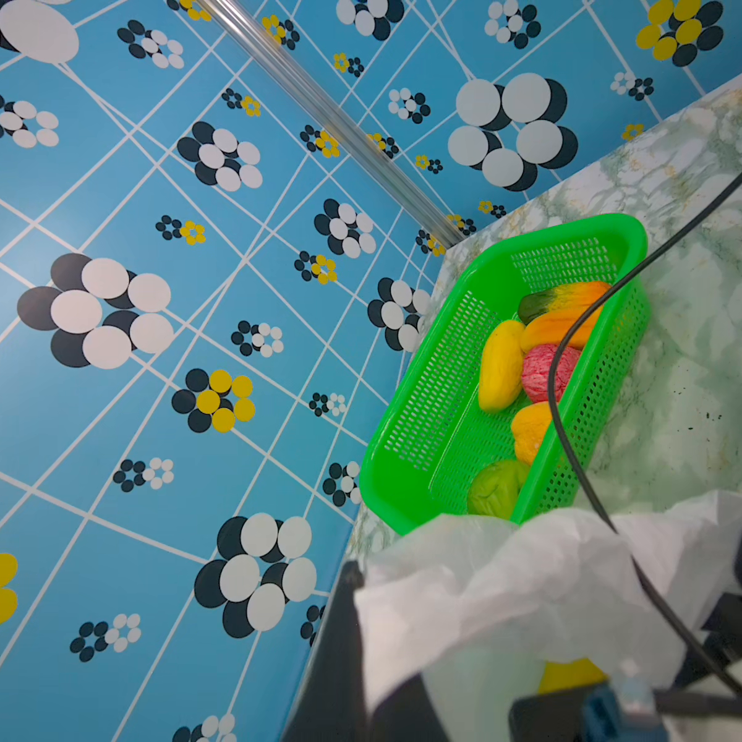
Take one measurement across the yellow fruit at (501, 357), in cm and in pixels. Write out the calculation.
True size ≈ 10.8 cm
Opposite edges: (498, 411), (504, 322)
Size in the image = √((504 - 498)² + (411 - 322)²) = 89 px
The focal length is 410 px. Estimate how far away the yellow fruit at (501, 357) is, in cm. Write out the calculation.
Distance from the camera = focal length · true size / size in the image = 410 · 10.8 / 89 = 49.8 cm
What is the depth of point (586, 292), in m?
0.472
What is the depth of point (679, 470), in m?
0.343
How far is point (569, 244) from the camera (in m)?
0.480
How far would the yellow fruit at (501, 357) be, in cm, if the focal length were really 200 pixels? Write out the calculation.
Distance from the camera = focal length · true size / size in the image = 200 · 10.8 / 89 = 24.3 cm
